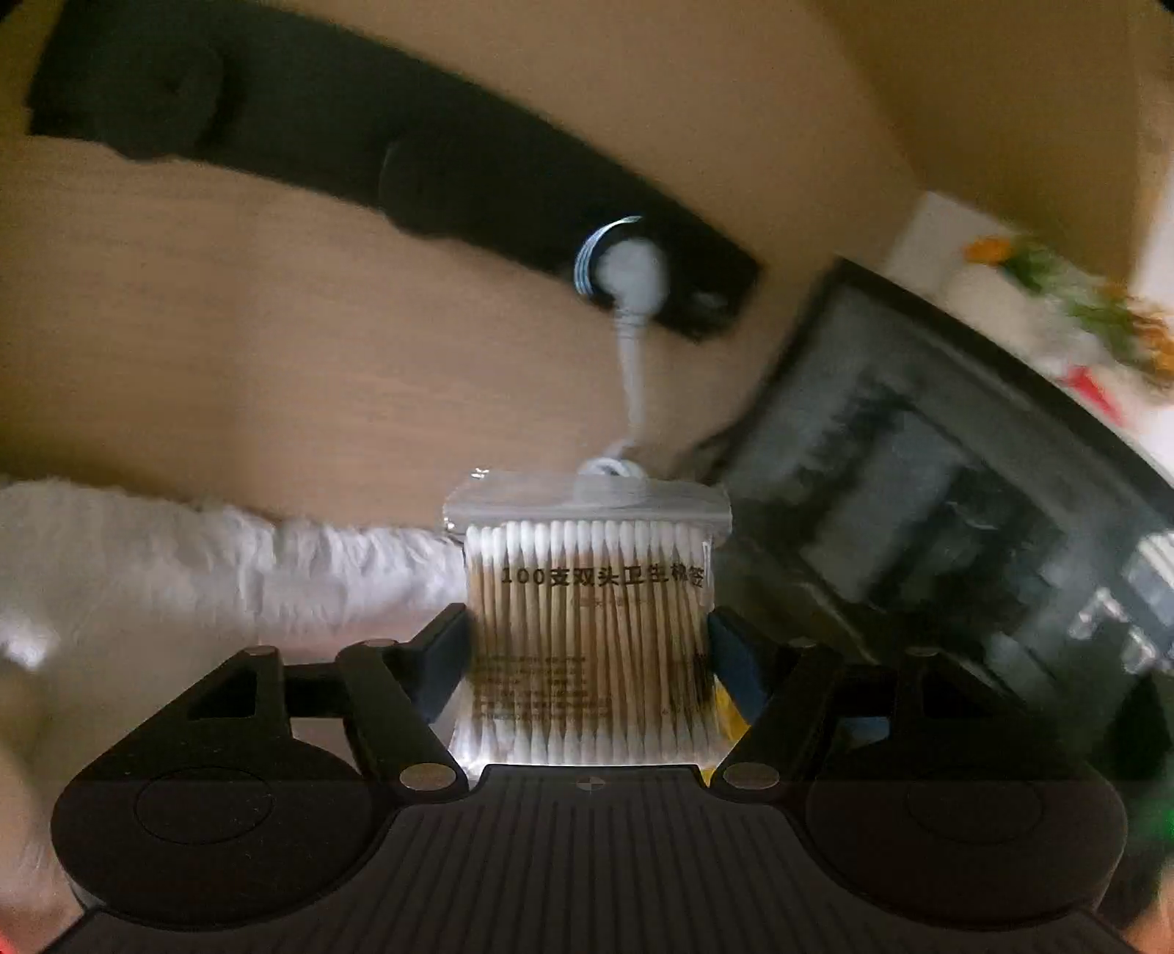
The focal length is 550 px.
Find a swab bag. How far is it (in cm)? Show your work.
Pixel: (588, 617)
Opposite edges: (474, 624), (707, 617)
Apparent span = √((707 − 474)² + (624 − 617)²) = 233 px
Real span ≈ 5.7 cm
Distance = focal length × real span / apparent span = 550 × 5.7 / 233 = 13.5 cm
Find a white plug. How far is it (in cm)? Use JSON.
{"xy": [632, 272], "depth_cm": 30.2}
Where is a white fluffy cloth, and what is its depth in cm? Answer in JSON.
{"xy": [221, 558], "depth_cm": 28.9}
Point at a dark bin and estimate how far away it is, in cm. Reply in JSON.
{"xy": [918, 470], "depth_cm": 31.0}
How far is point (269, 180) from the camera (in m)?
0.21
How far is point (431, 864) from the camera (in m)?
0.05
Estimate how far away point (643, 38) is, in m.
0.25
